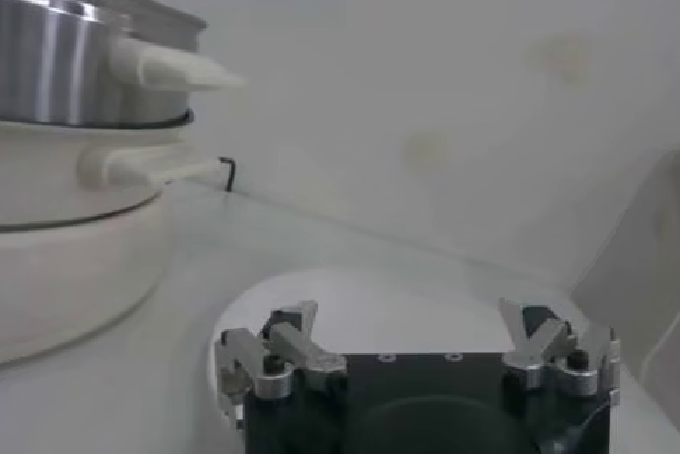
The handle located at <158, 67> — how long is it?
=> 7.7 centimetres
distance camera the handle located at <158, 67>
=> 24.6 centimetres
